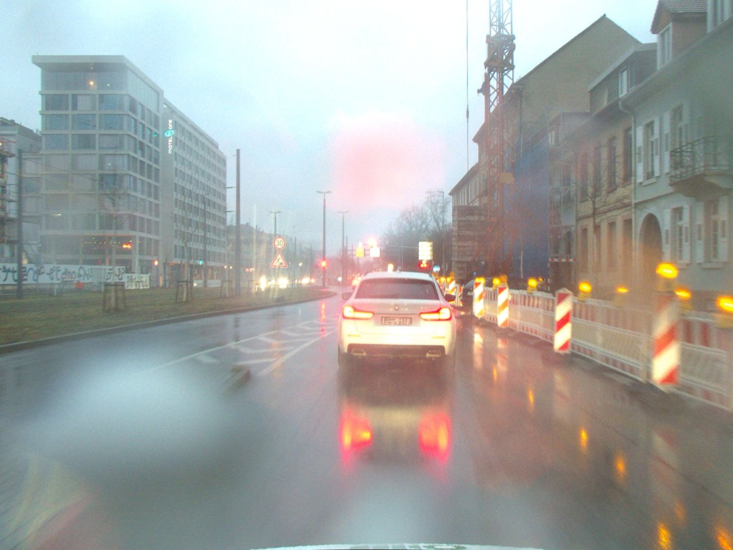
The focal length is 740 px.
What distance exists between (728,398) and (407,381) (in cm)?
405

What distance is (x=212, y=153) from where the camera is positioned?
1299 inches

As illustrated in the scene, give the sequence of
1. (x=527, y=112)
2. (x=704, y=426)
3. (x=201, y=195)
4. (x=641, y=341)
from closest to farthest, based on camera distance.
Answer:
(x=704, y=426) < (x=641, y=341) < (x=201, y=195) < (x=527, y=112)

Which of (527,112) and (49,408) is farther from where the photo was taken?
(527,112)

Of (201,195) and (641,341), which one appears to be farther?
(201,195)

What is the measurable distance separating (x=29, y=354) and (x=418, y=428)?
24.2 ft

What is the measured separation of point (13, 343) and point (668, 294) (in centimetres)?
1126

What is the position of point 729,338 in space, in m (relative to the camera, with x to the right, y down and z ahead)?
(3.93, 0.66, 8.00)

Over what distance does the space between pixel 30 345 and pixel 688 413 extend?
11.0m

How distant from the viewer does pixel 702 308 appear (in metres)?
8.04

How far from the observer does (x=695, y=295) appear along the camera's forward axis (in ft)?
26.4

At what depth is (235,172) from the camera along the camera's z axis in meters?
33.3

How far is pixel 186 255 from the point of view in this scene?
36248mm

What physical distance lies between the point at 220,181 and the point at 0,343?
20.4 metres

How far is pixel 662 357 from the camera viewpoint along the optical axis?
867 cm

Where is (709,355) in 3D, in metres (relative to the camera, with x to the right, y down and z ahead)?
(3.80, 0.86, 8.18)

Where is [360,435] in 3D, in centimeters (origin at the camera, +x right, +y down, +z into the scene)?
(-9, 211, 1026)

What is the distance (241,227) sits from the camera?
110 ft

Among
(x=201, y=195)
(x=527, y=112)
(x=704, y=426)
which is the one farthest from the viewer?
(x=527, y=112)

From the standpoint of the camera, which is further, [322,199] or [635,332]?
[322,199]

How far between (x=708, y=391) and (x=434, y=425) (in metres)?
3.60

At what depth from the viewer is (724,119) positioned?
2342 centimetres

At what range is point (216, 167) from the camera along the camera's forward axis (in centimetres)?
3304
